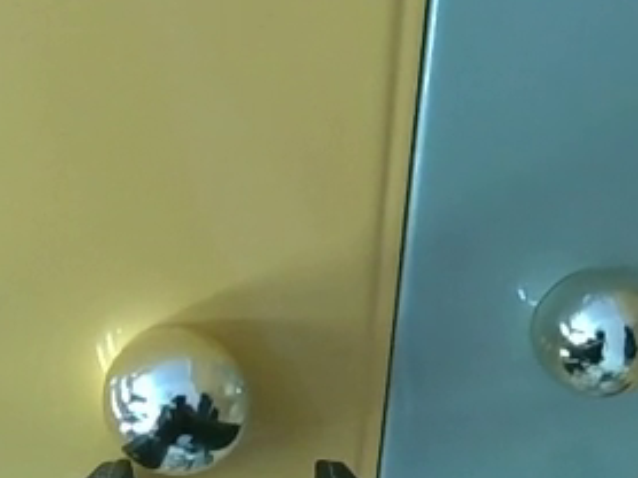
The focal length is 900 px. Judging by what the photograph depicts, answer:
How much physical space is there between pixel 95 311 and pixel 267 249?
0.028 m

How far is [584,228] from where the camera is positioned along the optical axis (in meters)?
0.153

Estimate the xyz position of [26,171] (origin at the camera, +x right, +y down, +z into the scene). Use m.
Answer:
(-0.041, -0.009, 0.125)

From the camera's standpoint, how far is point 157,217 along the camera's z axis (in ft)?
0.434

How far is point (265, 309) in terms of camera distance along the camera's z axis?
0.142 metres

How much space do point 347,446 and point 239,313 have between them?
0.114ft

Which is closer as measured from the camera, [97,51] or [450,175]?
[97,51]

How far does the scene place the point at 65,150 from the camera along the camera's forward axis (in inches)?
4.94

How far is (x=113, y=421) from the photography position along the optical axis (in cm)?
13.3

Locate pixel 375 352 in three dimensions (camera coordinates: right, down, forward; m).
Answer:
(0.009, 0.019, 0.152)

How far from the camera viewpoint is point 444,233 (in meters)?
0.147

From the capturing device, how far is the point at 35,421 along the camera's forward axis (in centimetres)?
13.6

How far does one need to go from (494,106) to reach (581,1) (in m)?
0.019

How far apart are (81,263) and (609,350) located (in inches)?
3.32

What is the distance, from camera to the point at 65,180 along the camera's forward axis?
12.7 centimetres

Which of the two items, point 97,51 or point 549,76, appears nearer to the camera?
point 97,51

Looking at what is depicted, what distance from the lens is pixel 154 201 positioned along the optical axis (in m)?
0.131

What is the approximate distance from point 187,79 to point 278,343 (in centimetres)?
4.4

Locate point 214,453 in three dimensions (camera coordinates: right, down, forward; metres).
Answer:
(-0.016, 0.033, 0.135)

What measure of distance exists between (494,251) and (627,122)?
0.093ft
